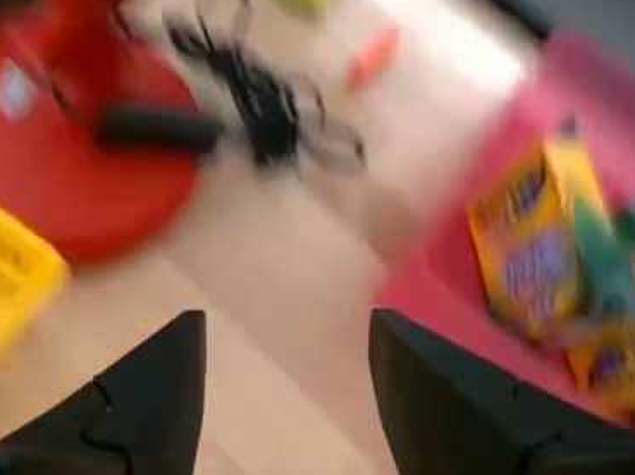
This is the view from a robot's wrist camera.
Find the distance between the yellow-and-green crayon box at [522, 214] and the camera. [metres] Number only.
0.285
Estimate the left/right move needed to align the gripper with the yellow-and-green crayon box at [522, 214]. [metres] Number only. Count right as positive.
0.133
